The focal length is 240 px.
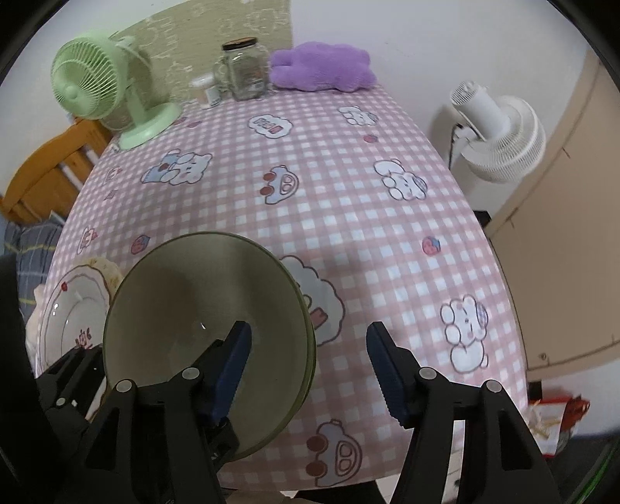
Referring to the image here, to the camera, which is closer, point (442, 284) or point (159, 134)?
point (442, 284)

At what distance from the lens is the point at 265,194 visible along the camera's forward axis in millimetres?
276

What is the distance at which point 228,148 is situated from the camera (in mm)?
325

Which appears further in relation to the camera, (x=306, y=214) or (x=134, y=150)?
(x=134, y=150)

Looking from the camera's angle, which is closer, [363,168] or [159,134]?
[363,168]

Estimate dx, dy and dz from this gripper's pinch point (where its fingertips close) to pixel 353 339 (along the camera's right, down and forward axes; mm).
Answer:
(39, 28, 71)

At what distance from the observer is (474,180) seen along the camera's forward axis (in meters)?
0.846

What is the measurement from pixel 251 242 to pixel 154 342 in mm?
95

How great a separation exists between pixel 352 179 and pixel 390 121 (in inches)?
7.47

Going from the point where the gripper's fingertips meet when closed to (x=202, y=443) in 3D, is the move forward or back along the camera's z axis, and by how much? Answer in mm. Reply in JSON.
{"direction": "back", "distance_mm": 83}

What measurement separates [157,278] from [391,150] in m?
0.342

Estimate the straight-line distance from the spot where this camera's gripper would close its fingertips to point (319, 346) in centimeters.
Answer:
7.9

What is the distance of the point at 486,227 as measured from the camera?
107.1 centimetres

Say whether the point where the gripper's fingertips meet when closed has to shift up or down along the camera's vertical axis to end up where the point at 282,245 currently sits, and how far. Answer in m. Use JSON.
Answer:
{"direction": "up", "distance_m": 0.057}

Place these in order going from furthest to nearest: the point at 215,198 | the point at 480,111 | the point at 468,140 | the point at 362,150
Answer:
the point at 468,140
the point at 480,111
the point at 362,150
the point at 215,198

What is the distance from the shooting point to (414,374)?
7.4cm

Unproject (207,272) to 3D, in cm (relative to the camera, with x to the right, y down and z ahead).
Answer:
(-6.2, 0.4, 13.9)

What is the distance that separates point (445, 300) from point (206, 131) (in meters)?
0.452

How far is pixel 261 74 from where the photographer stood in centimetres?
36.7

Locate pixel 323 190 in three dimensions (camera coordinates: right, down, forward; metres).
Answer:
(0.018, -0.091, 0.277)

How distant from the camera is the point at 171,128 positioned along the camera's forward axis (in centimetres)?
38.2

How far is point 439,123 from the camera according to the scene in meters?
0.584

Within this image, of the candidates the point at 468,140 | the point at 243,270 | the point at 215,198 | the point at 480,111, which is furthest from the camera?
the point at 468,140

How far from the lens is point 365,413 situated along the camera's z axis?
171mm

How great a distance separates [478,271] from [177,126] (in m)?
0.574

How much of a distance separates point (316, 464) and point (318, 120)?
460 millimetres

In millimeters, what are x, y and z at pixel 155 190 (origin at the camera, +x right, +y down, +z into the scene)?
(-231, -114, 295)
